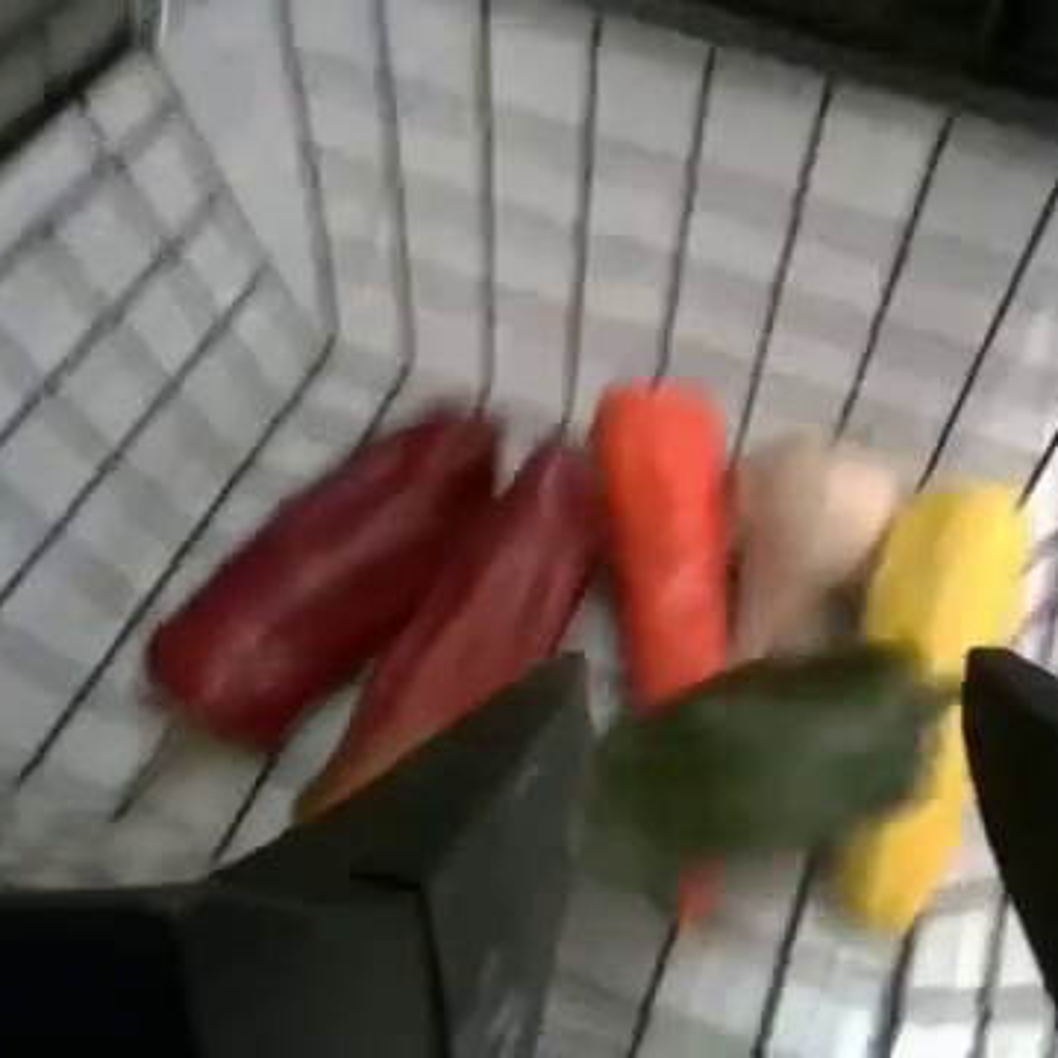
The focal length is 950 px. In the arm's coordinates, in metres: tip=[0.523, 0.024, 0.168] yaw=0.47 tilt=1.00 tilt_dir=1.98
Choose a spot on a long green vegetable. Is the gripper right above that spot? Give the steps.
Long green vegetable: pixel (750, 756)
Spot straight below the gripper: (646, 990)
Error right in the picture ≈ 0.011 m
Error up in the picture ≈ 0.025 m
Picture right, in the arm's axes = (cos(yaw), sin(yaw)) = (cos(0.47), sin(0.47)) = (0.892, 0.453)
Picture up, in the arm's axes = (-sin(yaw), cos(yaw)) = (-0.453, 0.892)
Move = error right * picture right + error up * picture up = 0.011 * (0.892, 0.453) + 0.025 * (-0.453, 0.892) = (-0.002, 0.027) m
Target = tip + move = (0.523, 0.024) + (-0.002, 0.027) = (0.521, 0.051) m
Distance to move = sqrt((-0.002)^2 + 0.027^2) = 0.027 m
Lined up (within 0.02 m)? 0.027 >= 0.02, so no
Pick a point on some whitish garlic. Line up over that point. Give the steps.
Whitish garlic: pixel (803, 515)
Spot straight below the gripper: (646, 990)
Error right in the picture ≈ 0.036 m
Error up in the picture ≈ 0.110 m
Picture right, in the arm's axes = (cos(yaw), sin(yaw)) = (cos(0.47), sin(0.47)) = (0.892, 0.453)
Picture up, in the arm's axes = (-sin(yaw), cos(yaw)) = (-0.453, 0.892)
Move = error right * picture right + error up * picture up = 0.036 * (0.892, 0.453) + 0.110 * (-0.453, 0.892) = (-0.018, 0.114) m
Target = tip + move = (0.523, 0.024) + (-0.018, 0.114) = (0.505, 0.138) m
Distance to move = sqrt((-0.018)^2 + 0.114^2) = 0.115 m
Lined up already (within 0.02 m)? 0.115 >= 0.02, so no
